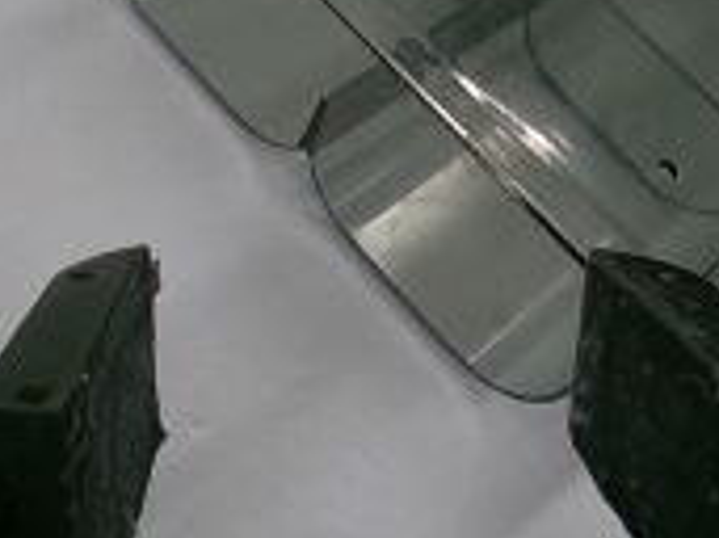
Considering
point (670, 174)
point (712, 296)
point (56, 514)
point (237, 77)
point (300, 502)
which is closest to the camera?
point (56, 514)

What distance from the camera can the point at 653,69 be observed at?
0.206 m

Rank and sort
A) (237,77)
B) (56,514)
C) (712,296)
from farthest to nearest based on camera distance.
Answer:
(237,77) → (712,296) → (56,514)

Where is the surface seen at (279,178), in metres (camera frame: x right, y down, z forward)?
(-0.015, -0.017, 0.171)

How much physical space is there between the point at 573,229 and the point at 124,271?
0.201 ft

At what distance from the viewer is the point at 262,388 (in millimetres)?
152

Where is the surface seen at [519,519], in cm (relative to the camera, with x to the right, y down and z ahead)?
(2.6, 4.2, 15.5)

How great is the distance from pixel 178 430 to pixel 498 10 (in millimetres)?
99

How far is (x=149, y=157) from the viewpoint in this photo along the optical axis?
166 millimetres

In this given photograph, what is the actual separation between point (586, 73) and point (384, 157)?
0.053 metres

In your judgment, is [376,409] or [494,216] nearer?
[376,409]

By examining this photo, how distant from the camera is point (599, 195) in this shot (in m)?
0.187

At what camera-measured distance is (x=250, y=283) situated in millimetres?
160

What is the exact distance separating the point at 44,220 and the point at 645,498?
0.110m

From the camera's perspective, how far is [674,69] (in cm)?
20.8

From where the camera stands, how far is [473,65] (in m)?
0.187

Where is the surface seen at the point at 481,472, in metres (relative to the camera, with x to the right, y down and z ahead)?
(0.020, 0.035, 0.156)

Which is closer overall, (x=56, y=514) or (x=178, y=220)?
(x=56, y=514)

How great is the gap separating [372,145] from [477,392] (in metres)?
0.050

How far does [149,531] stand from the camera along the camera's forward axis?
13.7cm

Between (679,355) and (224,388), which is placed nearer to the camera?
(679,355)

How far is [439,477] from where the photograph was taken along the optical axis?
0.154 metres
